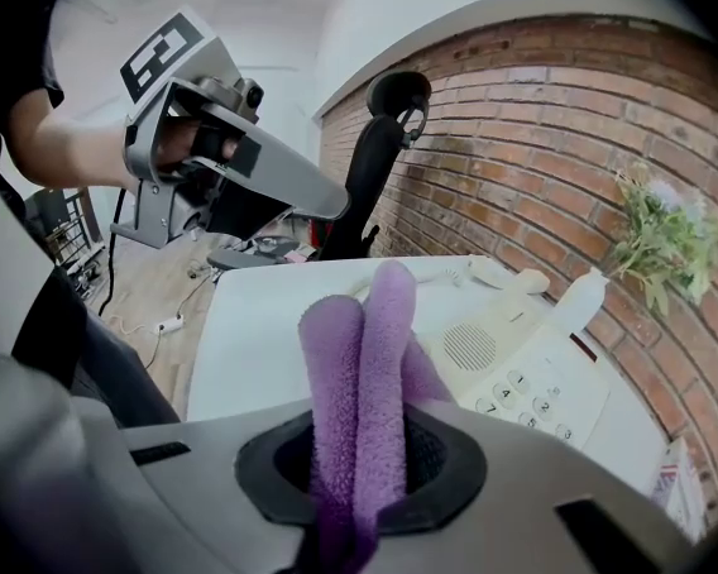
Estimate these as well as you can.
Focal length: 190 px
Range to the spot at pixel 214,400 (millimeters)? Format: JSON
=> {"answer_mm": 121}
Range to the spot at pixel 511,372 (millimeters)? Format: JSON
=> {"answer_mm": 117}
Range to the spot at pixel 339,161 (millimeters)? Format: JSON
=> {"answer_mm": 1559}
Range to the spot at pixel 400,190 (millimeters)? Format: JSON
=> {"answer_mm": 808}
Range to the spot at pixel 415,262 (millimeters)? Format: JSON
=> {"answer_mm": 359}
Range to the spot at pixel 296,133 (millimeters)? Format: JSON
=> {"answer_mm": 2095}
